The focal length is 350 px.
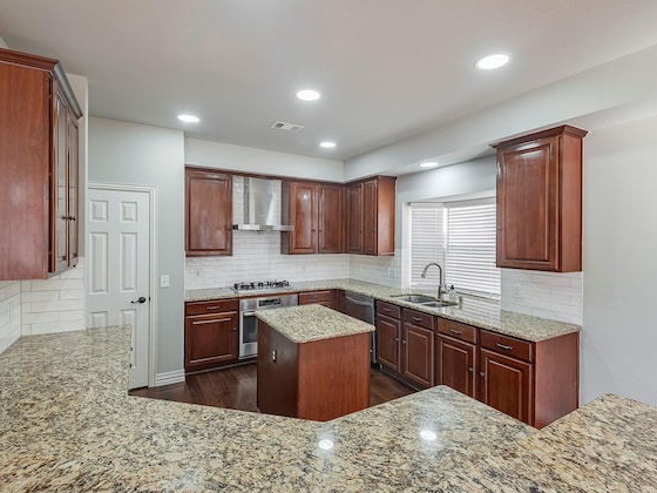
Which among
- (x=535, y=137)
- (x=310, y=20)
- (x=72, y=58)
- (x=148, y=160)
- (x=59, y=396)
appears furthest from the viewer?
(x=148, y=160)

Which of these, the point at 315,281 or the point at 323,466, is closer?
the point at 323,466

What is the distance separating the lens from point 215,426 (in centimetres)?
116

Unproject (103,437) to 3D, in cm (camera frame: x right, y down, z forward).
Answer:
(-71, 61, 113)

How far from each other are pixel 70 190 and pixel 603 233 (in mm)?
3602

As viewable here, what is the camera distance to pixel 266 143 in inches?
162

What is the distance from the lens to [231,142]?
161 inches

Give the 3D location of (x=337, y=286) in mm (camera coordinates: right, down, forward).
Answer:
(122, 549, 4748)

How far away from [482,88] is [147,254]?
3305 mm

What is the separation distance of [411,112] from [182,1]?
1926 millimetres

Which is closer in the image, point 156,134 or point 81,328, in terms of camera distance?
point 81,328

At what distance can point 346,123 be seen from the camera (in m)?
3.33

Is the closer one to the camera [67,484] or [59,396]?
[67,484]

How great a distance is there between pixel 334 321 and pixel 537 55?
2142 millimetres

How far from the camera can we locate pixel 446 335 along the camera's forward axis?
317 cm

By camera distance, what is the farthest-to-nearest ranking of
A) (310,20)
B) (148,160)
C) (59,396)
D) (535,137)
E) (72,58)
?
(148,160) > (535,137) > (72,58) > (310,20) > (59,396)

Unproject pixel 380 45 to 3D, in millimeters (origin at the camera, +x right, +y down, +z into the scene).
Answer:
(292, -1119, 1955)

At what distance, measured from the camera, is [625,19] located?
169cm

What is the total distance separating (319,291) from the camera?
15.2ft

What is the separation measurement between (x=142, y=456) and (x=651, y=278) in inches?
119

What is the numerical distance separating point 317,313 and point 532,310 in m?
1.87

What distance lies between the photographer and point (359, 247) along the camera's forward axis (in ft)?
15.8

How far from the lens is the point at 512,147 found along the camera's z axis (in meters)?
2.80
